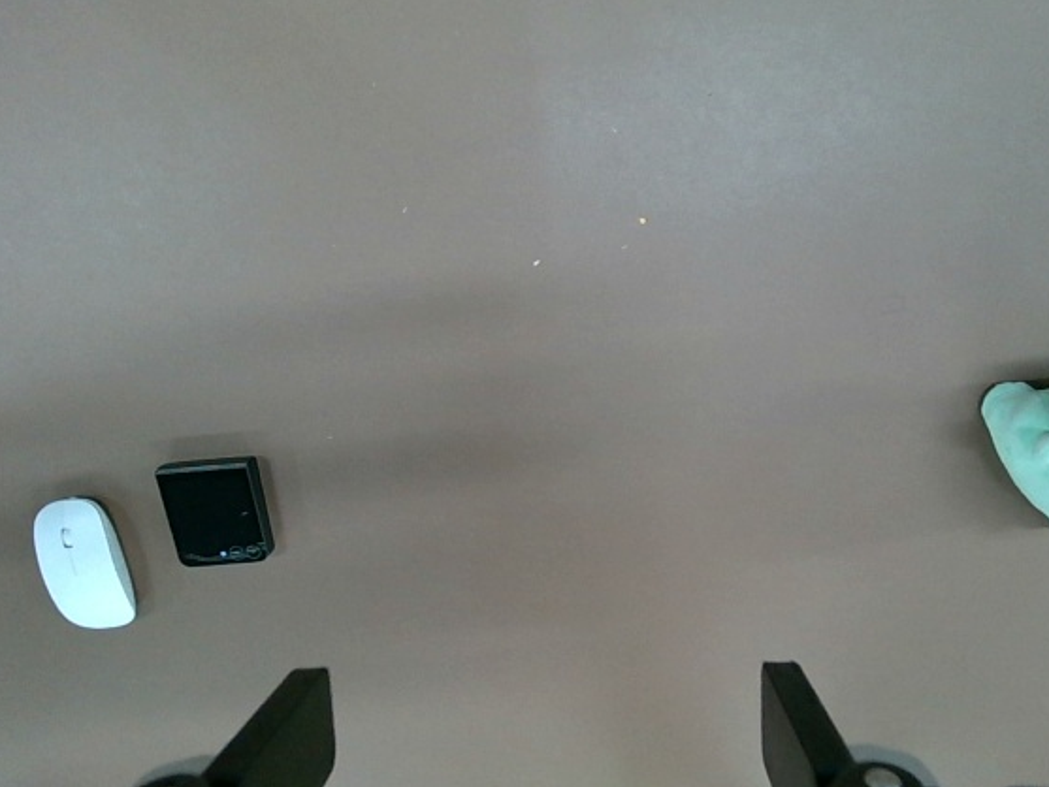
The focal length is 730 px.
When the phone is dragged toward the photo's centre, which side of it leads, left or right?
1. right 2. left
1
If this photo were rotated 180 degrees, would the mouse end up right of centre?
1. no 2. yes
2
